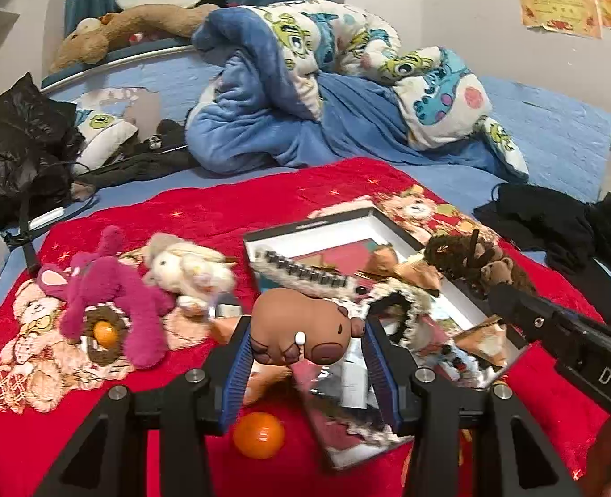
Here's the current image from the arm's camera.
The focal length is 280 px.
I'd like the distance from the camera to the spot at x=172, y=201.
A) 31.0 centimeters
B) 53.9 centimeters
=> B) 53.9 centimeters
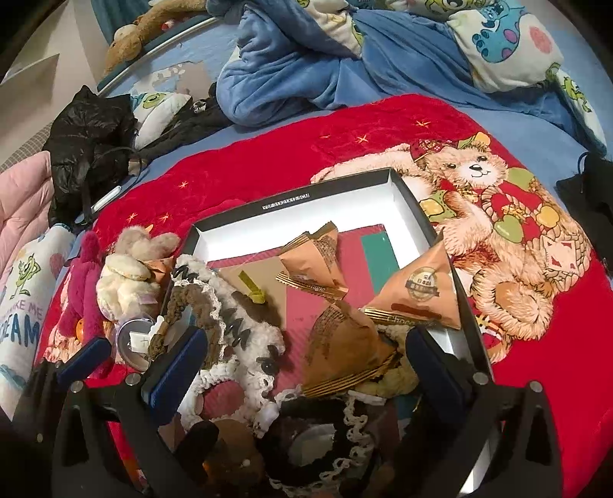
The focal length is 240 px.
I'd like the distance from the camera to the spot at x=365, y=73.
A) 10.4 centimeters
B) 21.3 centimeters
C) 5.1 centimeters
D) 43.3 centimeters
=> D) 43.3 centimeters
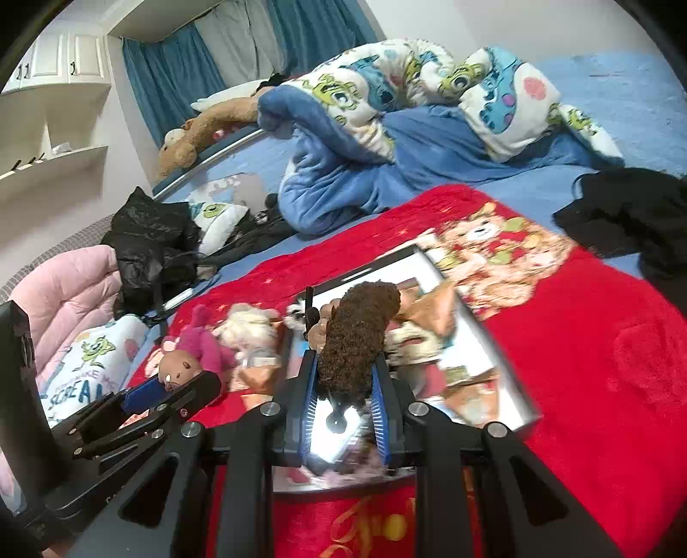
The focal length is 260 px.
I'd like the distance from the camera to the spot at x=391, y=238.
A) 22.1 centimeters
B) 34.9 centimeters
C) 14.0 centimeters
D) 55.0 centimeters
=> D) 55.0 centimeters
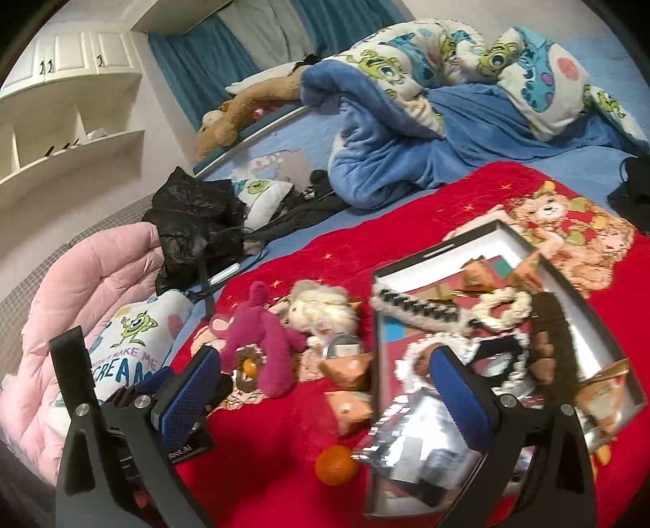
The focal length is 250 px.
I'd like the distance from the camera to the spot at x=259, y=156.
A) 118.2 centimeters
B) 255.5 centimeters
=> A) 118.2 centimeters
